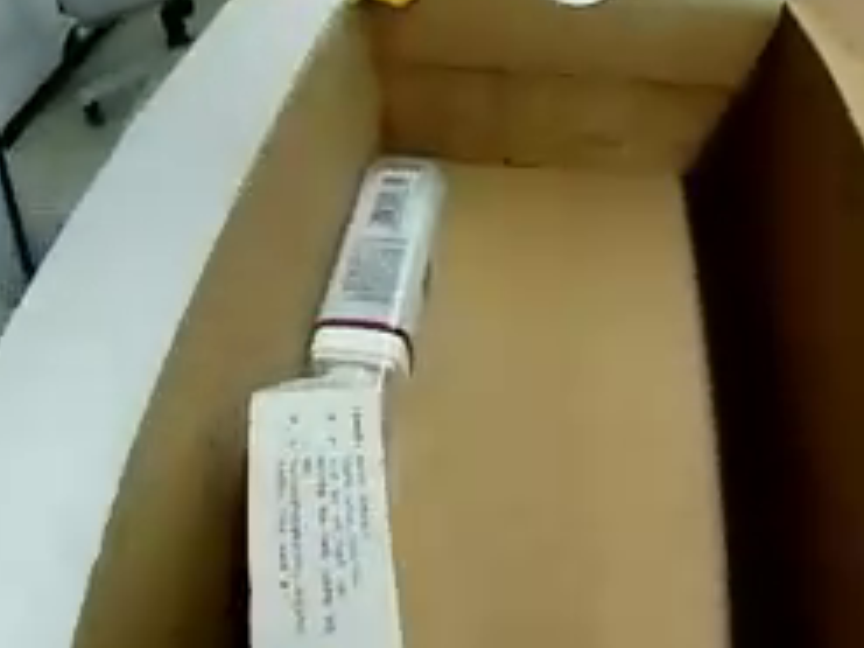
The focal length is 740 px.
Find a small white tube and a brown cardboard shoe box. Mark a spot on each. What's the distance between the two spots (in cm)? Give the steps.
Small white tube: at (372, 302), depth ≈ 21.0 cm
Brown cardboard shoe box: at (802, 432), depth ≈ 19.1 cm
Difference across the image ≈ 12.5 cm
Depth difference = 21.0 − 19.1 = 1.9 cm
Total distance = √(difference across the image² + depth difference²) = √(12.5² + 1.9²) = 12.6 cm
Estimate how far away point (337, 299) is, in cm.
21.1
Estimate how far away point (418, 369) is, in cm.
23.3
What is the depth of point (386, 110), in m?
0.267
